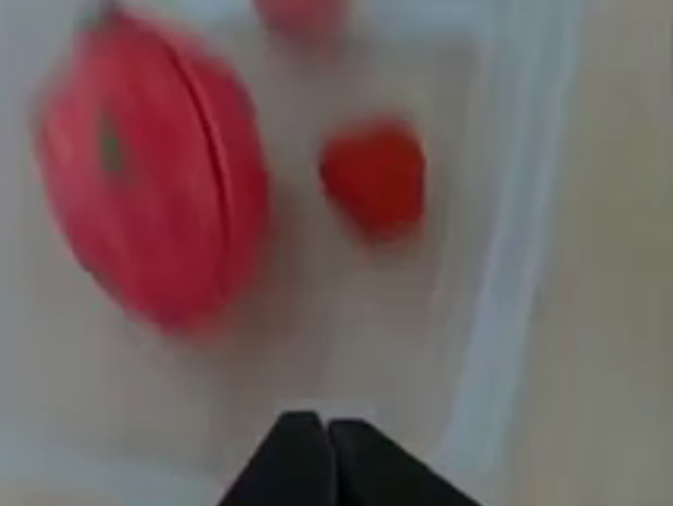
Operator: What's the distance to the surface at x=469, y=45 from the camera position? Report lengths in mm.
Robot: The surface at x=469, y=45 sits about 261 millimeters away.
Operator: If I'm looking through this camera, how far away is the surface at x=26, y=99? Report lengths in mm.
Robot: 275 millimeters.
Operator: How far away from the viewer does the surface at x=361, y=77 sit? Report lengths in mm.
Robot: 261 millimeters or so.
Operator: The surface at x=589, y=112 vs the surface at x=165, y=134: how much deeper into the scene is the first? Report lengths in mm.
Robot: Estimated 41 millimeters.
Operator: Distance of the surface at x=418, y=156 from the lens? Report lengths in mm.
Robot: Roughly 227 millimeters from the viewpoint.
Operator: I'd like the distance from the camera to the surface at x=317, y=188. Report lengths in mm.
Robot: Maybe 251 millimeters.
